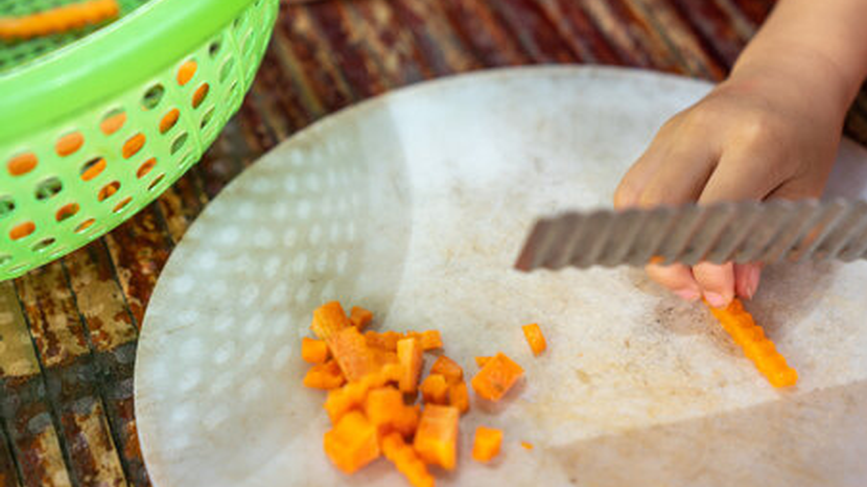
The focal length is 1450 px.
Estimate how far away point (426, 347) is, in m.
0.553
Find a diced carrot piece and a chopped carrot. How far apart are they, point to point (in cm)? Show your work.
Diced carrot piece: pixel (438, 436), depth ~ 51.7 cm
Chopped carrot: pixel (754, 344), depth ~ 55.0 cm
Gap across the image ~ 12.2 cm
Depth gap = 55.0 - 51.7 = 3.3 cm
Distance = sqrt(gap across the image**2 + depth gap**2) = sqrt(12.2**2 + 3.3**2) = 12.6 cm
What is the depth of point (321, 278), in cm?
57.7
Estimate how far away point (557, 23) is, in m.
0.702
